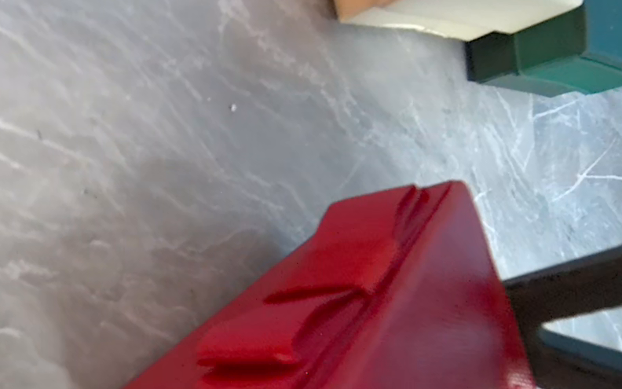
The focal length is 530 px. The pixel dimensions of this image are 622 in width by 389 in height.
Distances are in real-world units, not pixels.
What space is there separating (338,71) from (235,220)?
64 mm

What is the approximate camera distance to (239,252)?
132 millimetres

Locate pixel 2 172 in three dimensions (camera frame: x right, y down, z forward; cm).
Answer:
(-5.4, -0.5, 8.5)

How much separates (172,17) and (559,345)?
110 mm

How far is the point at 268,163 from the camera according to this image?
0.145 m

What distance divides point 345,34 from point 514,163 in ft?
0.413

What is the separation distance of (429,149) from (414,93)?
19mm

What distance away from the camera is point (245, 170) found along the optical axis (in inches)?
5.43

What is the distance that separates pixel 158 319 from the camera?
0.355 ft

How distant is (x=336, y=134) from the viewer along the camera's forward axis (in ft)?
0.566

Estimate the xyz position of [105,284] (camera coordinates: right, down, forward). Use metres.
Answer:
(-0.040, 0.016, 0.099)

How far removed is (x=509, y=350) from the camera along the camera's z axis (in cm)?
12.9

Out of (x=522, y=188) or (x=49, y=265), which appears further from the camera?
(x=522, y=188)

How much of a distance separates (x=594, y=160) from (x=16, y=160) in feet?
1.136

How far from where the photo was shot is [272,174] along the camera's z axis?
14.6 centimetres

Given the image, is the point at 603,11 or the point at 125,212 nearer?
the point at 125,212

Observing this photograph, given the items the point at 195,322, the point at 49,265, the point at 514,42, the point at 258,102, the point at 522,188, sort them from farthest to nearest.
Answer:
the point at 522,188 → the point at 514,42 → the point at 258,102 → the point at 195,322 → the point at 49,265

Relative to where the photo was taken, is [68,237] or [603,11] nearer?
[68,237]

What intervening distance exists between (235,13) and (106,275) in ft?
0.244

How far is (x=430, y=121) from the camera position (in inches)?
8.71

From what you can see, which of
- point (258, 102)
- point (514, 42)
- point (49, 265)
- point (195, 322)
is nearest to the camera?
point (49, 265)

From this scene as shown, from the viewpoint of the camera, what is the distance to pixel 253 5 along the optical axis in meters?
0.149

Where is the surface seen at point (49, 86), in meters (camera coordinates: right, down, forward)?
(-0.049, -0.021, 0.096)
